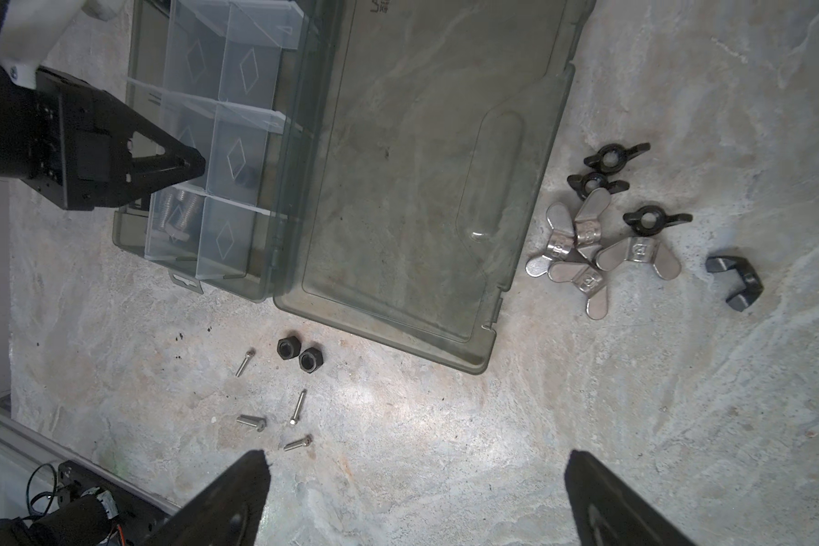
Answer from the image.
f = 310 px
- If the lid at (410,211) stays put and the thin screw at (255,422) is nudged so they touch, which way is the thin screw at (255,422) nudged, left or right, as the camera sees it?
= right
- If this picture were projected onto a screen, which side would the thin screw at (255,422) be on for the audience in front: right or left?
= left
